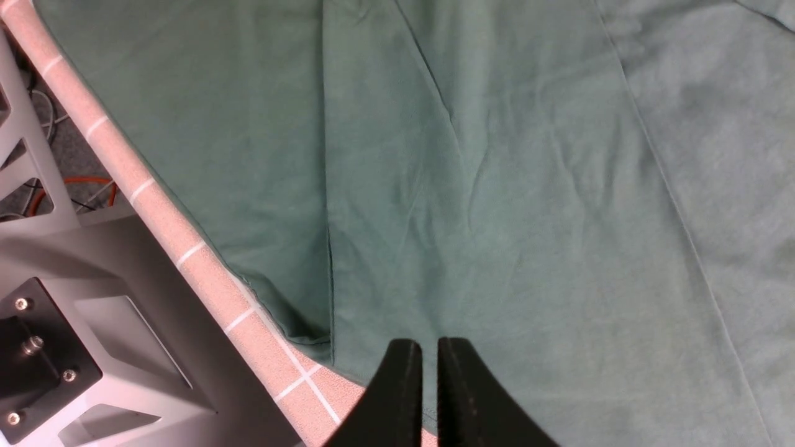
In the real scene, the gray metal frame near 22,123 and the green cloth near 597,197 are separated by 44.3cm, point to point.
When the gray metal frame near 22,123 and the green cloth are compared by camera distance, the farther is the gray metal frame.
